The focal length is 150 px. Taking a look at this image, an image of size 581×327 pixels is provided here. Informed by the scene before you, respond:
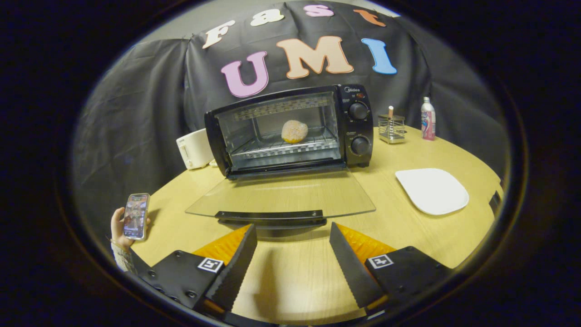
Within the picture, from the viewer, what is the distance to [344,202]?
21.7cm

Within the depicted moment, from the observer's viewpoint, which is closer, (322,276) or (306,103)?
(322,276)

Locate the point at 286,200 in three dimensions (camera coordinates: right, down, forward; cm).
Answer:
(-1.3, 5.9, 24.7)

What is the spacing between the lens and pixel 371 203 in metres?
0.202

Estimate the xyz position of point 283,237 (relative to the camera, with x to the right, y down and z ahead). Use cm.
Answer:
(-1.4, 10.0, 17.2)

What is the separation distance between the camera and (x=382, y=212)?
180 mm

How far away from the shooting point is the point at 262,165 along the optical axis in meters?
0.324

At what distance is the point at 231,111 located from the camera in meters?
0.266

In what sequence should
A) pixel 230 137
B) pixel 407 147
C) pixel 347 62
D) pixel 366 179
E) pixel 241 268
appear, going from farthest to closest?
pixel 347 62
pixel 407 147
pixel 230 137
pixel 366 179
pixel 241 268

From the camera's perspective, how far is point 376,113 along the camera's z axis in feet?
2.148

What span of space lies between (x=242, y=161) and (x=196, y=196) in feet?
0.539

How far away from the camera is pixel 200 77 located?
629 millimetres

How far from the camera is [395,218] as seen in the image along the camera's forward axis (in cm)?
16.3

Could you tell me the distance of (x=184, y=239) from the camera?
175 millimetres

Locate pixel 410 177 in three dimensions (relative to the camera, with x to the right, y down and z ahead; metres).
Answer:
(0.227, 0.018, 0.226)

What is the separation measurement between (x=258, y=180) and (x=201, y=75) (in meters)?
0.936

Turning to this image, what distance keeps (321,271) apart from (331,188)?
0.555ft

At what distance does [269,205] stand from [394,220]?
7.70 inches

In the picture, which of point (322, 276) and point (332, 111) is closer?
point (322, 276)

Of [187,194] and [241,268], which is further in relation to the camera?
[187,194]

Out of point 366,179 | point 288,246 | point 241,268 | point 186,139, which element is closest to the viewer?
point 241,268

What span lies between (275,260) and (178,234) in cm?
20.1

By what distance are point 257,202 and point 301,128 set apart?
19.7 centimetres
